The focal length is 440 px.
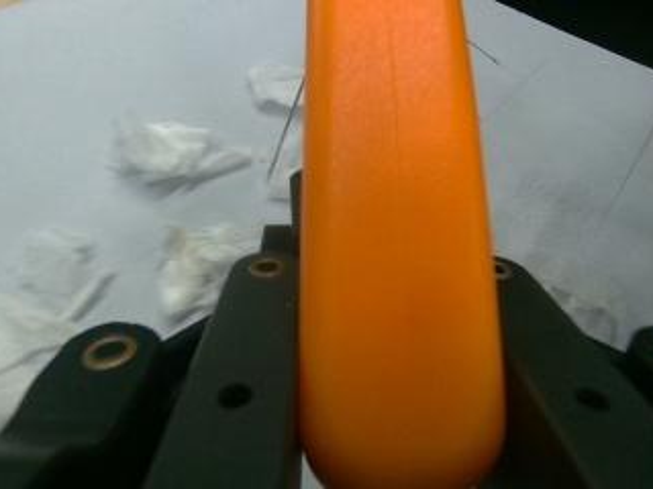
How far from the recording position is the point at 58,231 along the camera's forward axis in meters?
0.20

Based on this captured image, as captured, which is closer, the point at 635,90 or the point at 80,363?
the point at 80,363

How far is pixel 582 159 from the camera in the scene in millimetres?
281

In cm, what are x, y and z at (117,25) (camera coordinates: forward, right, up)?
(30.3, -14.5, 15.2)

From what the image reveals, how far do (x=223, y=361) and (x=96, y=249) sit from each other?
158 millimetres

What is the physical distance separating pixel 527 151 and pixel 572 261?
0.09 meters

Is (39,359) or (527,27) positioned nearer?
(39,359)

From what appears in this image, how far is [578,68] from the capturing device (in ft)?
1.14

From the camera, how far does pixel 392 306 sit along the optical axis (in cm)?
6.1

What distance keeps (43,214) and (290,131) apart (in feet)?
0.44

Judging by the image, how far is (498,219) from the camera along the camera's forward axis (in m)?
0.24

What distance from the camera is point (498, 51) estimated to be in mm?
351

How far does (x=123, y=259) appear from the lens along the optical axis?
193 mm

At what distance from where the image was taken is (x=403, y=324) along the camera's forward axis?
6.1 cm

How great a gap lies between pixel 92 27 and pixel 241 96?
12.3 centimetres

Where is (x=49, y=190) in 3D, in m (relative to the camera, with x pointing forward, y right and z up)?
(0.210, -0.133, 0.026)

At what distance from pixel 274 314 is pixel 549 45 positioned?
39.2cm

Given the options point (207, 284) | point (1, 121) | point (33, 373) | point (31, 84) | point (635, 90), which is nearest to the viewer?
point (33, 373)

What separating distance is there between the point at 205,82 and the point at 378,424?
0.27 m

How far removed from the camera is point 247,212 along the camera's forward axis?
21.8 cm

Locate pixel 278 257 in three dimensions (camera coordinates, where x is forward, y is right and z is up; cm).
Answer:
(9.0, -1.0, -0.3)

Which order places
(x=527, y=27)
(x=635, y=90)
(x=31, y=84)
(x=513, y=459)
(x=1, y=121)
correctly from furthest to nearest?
(x=527, y=27)
(x=635, y=90)
(x=31, y=84)
(x=1, y=121)
(x=513, y=459)

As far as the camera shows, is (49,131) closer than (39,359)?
No
